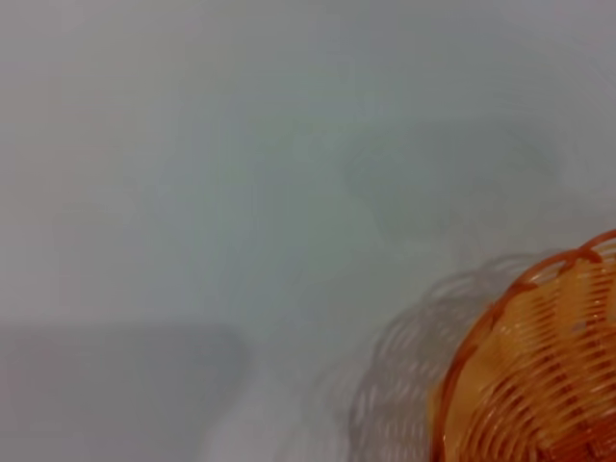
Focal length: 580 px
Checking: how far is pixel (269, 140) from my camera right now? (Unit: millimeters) 257 mm
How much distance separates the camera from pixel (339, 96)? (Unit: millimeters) 275 mm
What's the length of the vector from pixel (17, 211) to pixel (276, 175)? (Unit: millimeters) 101 mm
